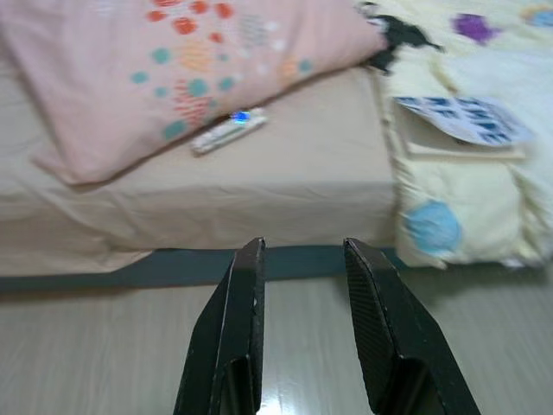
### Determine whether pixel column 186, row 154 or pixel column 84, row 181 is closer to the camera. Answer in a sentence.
I'd say pixel column 84, row 181.

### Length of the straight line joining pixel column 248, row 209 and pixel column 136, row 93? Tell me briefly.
Straight line: 0.243 meters.

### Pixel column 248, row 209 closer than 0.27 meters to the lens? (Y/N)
N.

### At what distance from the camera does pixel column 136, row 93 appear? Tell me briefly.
Close to 0.504 meters.

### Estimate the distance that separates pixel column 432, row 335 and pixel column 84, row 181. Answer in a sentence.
My estimate is 0.520 meters.

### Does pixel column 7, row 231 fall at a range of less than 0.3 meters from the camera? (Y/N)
N.

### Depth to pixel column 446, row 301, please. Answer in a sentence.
That's 0.937 meters.

